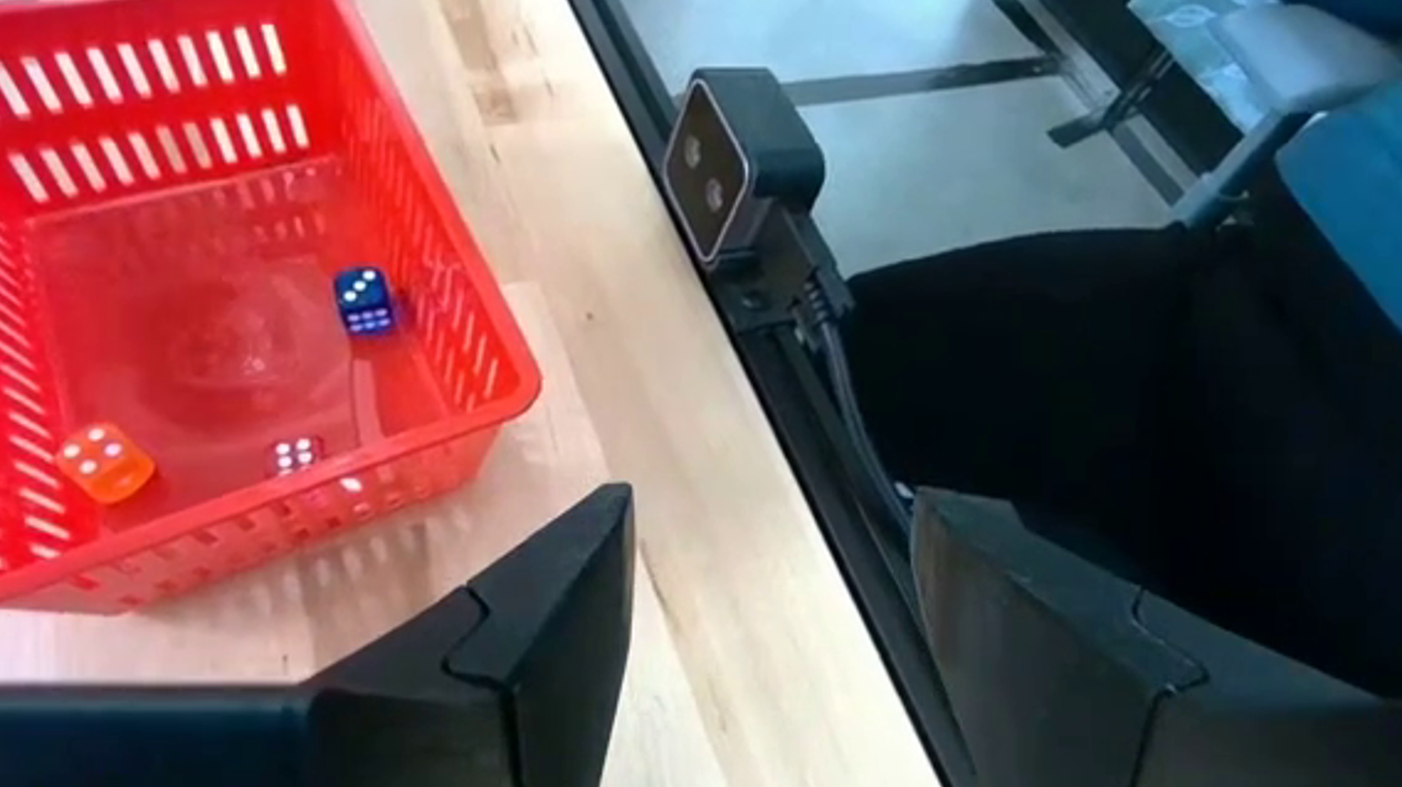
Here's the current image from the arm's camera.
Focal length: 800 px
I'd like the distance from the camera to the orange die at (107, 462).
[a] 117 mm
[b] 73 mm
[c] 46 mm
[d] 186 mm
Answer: [d]
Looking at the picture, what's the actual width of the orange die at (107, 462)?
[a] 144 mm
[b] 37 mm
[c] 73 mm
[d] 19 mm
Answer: [d]
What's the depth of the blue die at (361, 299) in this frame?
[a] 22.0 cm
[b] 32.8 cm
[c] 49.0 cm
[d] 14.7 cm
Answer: [a]
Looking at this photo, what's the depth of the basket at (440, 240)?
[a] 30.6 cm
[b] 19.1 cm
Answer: [b]
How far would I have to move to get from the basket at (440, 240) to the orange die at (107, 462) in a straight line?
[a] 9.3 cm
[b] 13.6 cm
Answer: [a]
